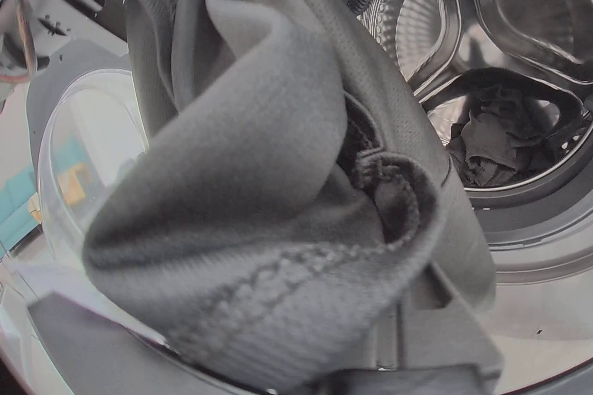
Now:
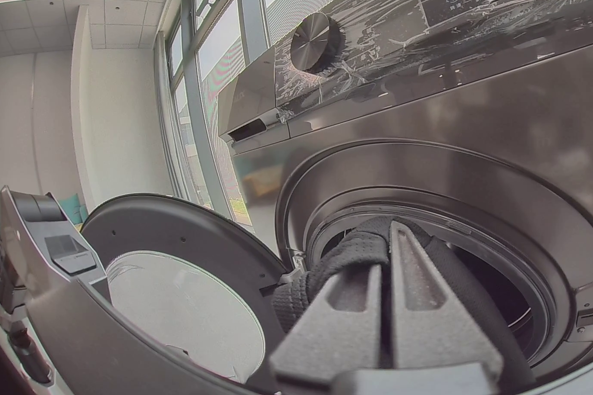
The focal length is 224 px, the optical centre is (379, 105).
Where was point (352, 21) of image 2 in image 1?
out of view
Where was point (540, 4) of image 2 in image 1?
out of view
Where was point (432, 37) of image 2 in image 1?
out of view
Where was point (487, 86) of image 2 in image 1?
out of view
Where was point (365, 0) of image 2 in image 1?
out of view
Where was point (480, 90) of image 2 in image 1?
out of view
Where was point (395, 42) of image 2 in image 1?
out of view
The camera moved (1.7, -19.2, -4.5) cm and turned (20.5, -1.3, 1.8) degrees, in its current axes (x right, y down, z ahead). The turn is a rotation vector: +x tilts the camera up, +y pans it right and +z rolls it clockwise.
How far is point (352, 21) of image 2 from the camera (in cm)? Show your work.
In image 1: out of view, so can't triangulate
Depth ≈ 19.2 cm
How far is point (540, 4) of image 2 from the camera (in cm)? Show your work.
In image 1: out of view, so can't triangulate
Depth ≈ 11.4 cm
